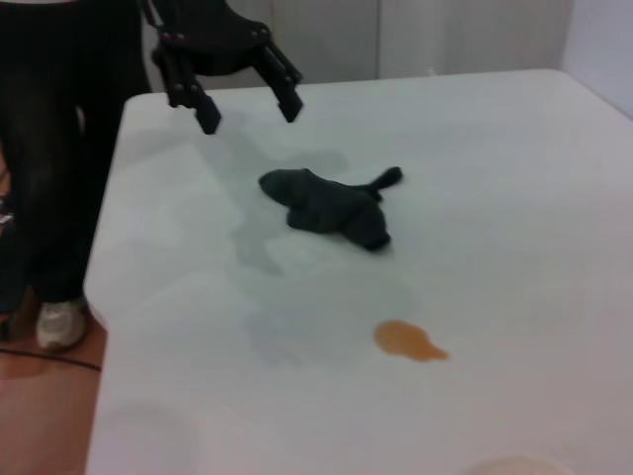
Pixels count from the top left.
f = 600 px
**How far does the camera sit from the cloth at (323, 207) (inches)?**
20 inches

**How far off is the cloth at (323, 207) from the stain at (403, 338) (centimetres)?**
14 centimetres

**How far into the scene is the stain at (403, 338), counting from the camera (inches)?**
17 inches

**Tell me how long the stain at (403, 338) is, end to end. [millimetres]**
46 millimetres

